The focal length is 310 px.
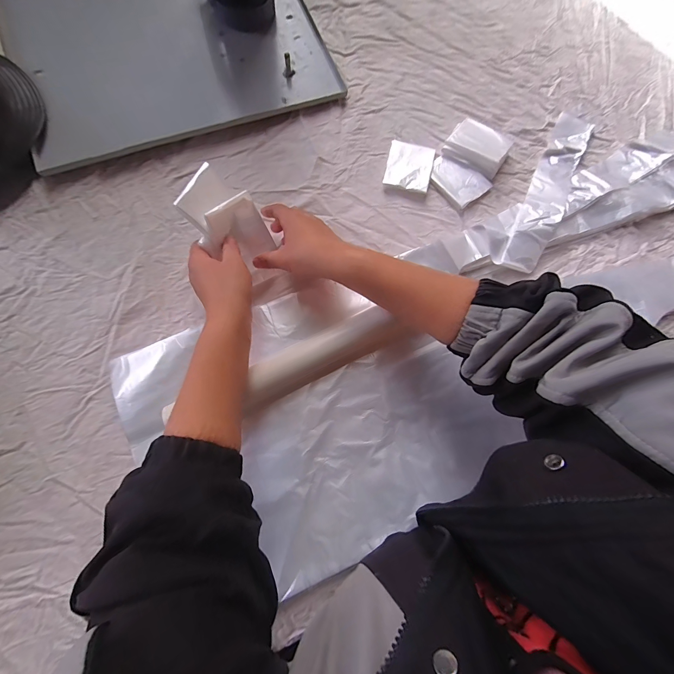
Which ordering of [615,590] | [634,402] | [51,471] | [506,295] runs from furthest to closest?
[51,471] → [506,295] → [634,402] → [615,590]

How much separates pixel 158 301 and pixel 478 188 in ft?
1.517

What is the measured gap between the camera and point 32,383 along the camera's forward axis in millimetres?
365

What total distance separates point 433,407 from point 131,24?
69.0 centimetres

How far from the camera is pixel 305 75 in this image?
47.0 cm

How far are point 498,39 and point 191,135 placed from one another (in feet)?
1.683

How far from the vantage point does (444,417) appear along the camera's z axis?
1.211 ft

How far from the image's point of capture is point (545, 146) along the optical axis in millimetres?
463

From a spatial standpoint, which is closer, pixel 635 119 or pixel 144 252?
pixel 144 252

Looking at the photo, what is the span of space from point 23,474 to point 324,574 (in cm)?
35.2

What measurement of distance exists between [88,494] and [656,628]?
463 mm

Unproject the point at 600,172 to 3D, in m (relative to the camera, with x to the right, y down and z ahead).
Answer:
(0.386, -0.240, 0.454)

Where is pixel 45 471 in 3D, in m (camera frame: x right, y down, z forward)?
(-0.327, 0.150, 0.347)

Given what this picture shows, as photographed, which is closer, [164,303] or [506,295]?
[506,295]

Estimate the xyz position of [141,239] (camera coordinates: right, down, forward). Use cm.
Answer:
(-25.6, -12.8, 40.8)

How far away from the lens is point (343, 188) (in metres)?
0.442

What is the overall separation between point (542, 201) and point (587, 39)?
0.331 m

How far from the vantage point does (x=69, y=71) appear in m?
0.431

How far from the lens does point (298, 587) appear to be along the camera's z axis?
0.325m

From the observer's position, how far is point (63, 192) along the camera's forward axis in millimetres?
417

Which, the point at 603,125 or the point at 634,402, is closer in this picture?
the point at 634,402

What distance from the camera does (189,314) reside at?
39.4 centimetres

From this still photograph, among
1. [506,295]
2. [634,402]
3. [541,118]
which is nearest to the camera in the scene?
[634,402]
